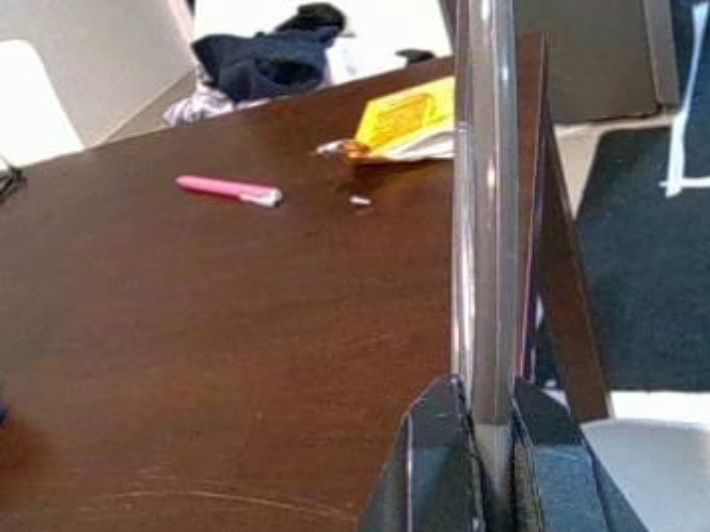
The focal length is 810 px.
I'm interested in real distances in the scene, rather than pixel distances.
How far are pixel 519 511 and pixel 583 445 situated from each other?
0.035ft

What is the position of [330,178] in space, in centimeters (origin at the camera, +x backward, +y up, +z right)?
(-60.6, 6.4, -1.8)

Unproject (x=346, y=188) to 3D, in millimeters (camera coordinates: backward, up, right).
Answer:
(-583, 55, -6)

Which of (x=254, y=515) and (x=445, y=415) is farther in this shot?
(x=254, y=515)

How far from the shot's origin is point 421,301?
16.94 inches

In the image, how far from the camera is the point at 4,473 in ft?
1.42

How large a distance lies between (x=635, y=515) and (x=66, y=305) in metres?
0.55

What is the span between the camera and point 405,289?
17.54 inches

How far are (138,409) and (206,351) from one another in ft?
0.16

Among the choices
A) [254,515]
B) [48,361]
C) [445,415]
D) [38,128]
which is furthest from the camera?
[38,128]

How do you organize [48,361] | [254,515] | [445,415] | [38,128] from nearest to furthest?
1. [445,415]
2. [254,515]
3. [48,361]
4. [38,128]

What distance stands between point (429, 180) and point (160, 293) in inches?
7.68

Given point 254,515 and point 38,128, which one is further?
point 38,128

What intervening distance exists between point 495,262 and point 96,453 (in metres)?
0.37

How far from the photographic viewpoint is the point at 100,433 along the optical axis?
0.43m

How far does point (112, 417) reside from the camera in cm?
44.1

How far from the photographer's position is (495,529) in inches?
3.15

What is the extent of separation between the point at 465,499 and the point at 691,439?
665mm

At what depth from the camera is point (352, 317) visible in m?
0.44

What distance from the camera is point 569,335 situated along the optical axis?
32.21 inches

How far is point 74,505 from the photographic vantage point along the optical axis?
39.2 centimetres

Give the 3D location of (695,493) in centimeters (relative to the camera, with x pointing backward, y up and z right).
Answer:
(-63.1, -18.5, 27.6)
